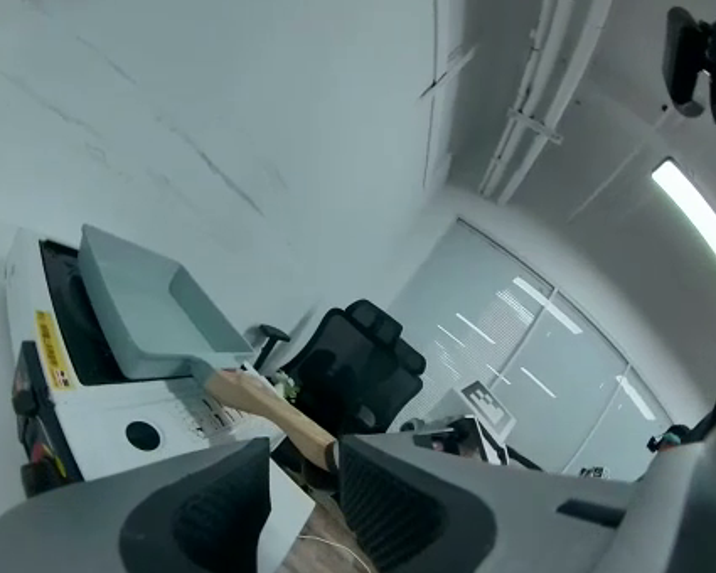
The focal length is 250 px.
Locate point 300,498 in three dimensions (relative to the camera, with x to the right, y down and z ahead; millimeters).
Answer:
(-66, 285, 271)

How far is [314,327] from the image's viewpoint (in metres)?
1.761

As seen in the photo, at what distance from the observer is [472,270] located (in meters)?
2.370

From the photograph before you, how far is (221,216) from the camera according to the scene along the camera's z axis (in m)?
0.617

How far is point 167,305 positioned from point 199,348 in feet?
0.262

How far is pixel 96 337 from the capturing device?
139 millimetres

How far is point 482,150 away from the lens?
2.641 m

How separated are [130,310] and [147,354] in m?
0.126

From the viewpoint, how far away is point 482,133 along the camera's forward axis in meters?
2.566

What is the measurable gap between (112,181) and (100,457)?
1.651 ft

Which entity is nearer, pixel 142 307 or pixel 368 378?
pixel 142 307

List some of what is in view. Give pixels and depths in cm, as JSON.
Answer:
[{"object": "pan", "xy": [142, 315], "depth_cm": 22.1}]

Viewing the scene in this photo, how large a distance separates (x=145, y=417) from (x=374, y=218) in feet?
5.023

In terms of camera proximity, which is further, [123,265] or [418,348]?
[418,348]

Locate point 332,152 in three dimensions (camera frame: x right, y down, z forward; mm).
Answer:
(-77, -482, 875)

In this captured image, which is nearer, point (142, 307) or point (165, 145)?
point (142, 307)

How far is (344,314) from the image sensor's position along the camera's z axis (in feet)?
5.080

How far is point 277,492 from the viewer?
0.816 ft
